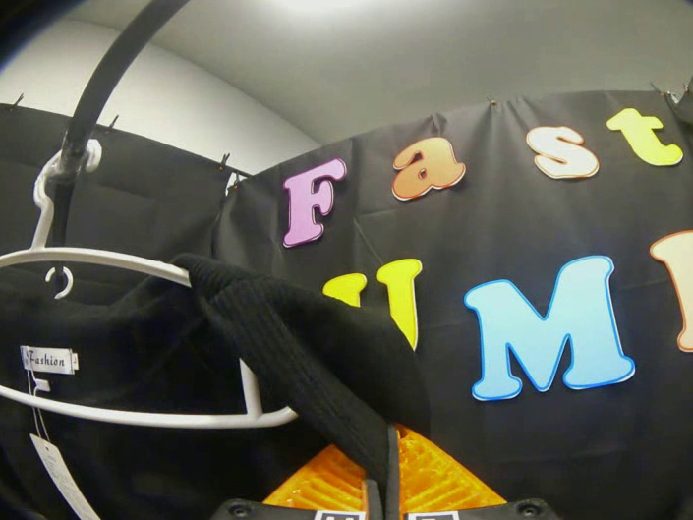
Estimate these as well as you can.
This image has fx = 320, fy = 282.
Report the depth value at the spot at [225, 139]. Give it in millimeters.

2011 millimeters from the camera.

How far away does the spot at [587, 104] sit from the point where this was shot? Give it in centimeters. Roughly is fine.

65 centimeters from the camera.

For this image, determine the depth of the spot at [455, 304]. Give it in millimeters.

Depth: 655 millimeters.

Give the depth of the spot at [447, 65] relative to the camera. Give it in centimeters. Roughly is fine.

About 183 centimeters.

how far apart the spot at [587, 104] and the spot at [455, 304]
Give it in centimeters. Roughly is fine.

Just about 84 centimeters.

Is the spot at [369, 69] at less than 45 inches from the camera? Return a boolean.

False

